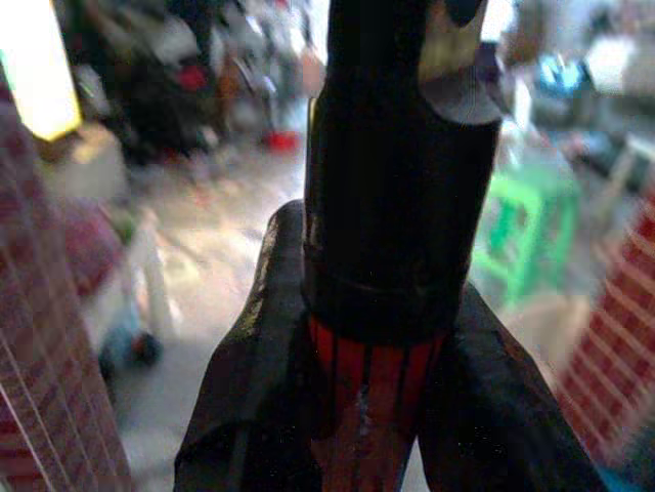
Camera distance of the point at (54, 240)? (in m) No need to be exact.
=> 0.56 meters or so.
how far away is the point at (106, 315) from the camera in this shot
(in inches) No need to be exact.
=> Depth: 32 inches.
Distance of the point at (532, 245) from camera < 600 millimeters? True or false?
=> false
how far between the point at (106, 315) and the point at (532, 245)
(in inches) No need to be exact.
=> I get 46 inches.
